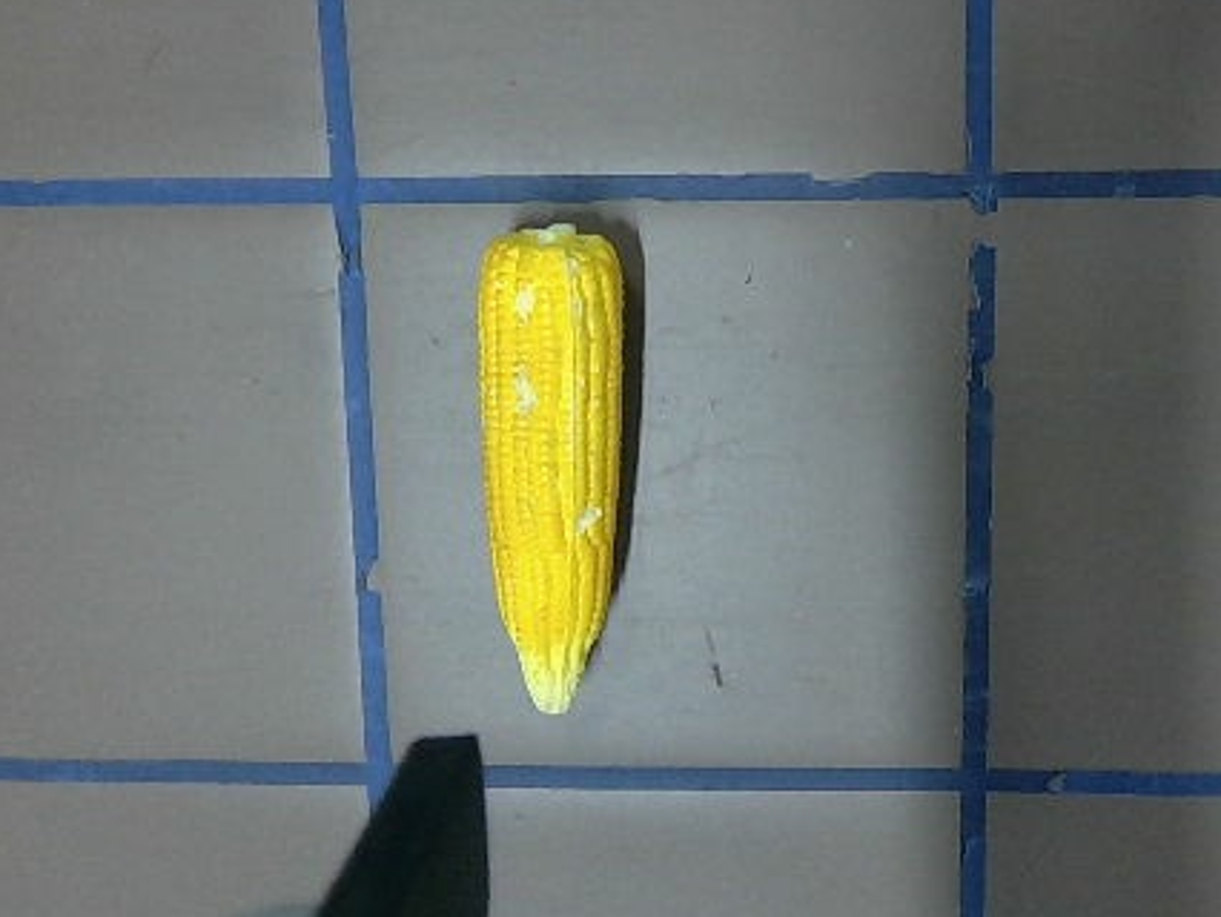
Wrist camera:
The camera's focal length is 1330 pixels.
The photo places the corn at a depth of forty-seven centimetres.
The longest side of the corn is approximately nineteen centimetres.
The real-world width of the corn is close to five centimetres.
